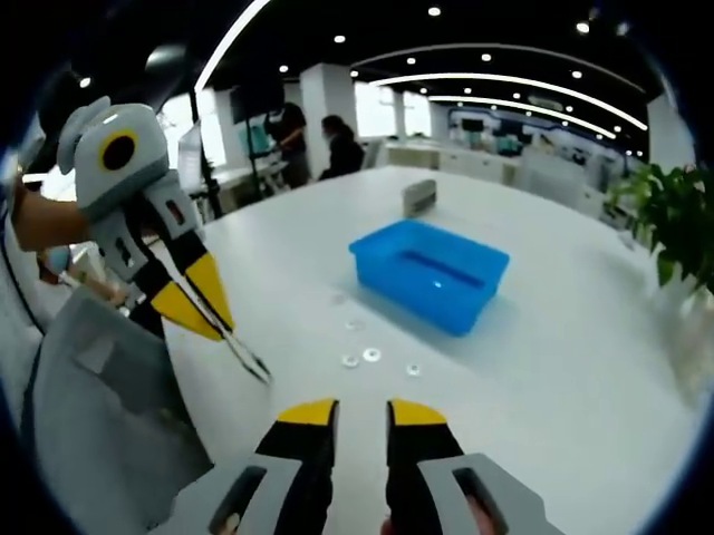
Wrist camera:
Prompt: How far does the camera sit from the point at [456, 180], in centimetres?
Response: It's 83.7 cm away.

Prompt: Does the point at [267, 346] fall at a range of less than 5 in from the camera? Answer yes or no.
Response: no

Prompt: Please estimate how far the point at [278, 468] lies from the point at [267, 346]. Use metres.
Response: Approximately 0.200 m.

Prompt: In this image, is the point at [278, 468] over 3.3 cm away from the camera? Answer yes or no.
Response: yes

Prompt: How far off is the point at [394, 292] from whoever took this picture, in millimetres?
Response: Close to 266 mm.

